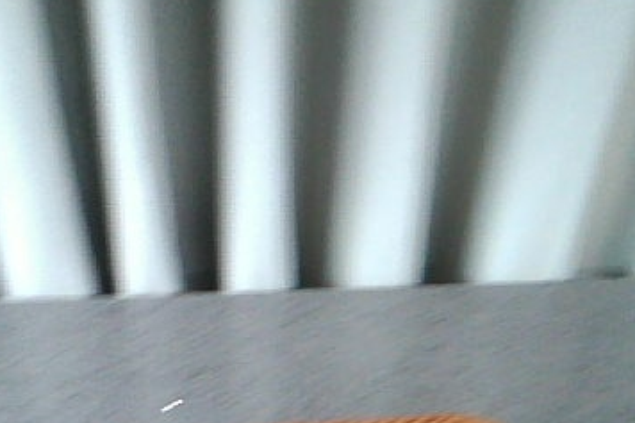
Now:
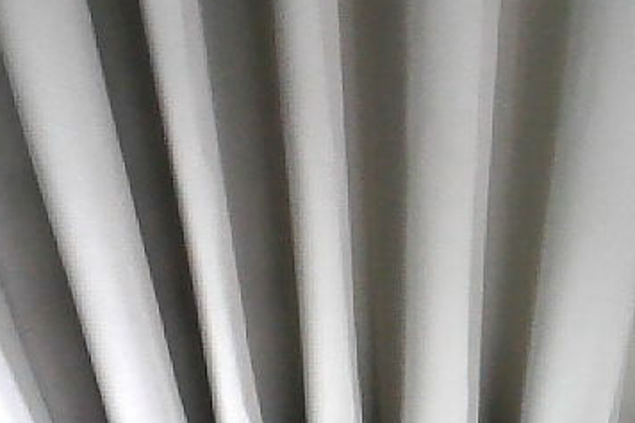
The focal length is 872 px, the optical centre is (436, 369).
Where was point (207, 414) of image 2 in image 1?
[92, 186]
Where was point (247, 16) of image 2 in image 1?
out of view
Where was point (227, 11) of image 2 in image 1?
out of view
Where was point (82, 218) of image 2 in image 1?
out of view
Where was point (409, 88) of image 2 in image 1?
out of view
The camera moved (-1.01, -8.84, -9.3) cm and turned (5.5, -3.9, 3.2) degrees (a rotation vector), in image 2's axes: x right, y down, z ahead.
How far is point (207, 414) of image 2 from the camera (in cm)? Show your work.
In image 1: (92, 186)
Lens distortion: small
Without the rotation = (92, 186) rotated by (-5.5, 3.9, -3.2) degrees = (156, 292)
Parallax in y = 292 - 414 = -122 px
Pixels from centre = 292 - 369 = -77 px
Depth = (focal length * move down - pixels from centre * move ahead) / parallax = (872 * (-8.84) - (-77) * (-9.3)) / (-122) = (-7708.48 - 716.1) / (-122) = -8424.58 / (-122) = 69.1 cm
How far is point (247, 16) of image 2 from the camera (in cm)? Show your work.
In image 1: out of view, so can't triangulate
Depth by eye: about 52.5 cm
